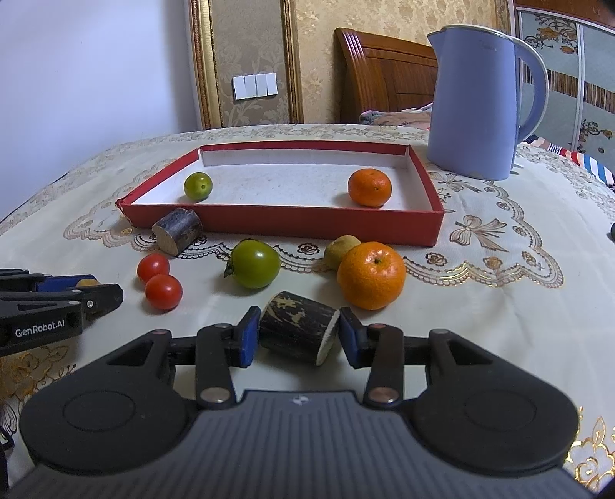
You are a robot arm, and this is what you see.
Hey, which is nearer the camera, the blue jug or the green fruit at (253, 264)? the green fruit
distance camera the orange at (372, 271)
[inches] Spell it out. seven inches
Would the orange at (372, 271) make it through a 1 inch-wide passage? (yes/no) no
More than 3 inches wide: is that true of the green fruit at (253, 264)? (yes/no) no
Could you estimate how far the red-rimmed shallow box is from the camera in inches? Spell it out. thirteen inches
